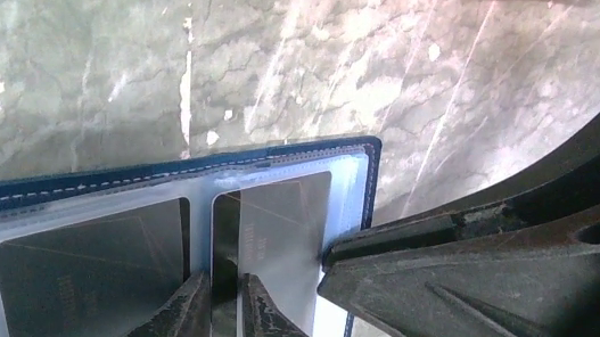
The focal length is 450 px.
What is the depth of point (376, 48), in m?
0.165
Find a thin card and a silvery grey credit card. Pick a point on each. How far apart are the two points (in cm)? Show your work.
Thin card: pixel (82, 284), depth ≈ 12.1 cm
Silvery grey credit card: pixel (270, 224), depth ≈ 15.6 cm
Offset in the image plane ≈ 5.6 cm
Depth offset = 15.6 − 12.1 = 3.5 cm
Straight-line distance = √(offset in the image plane² + depth offset²) = √(5.6² + 3.5²) = 6.6 cm
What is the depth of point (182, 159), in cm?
13.4
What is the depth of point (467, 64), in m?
0.203
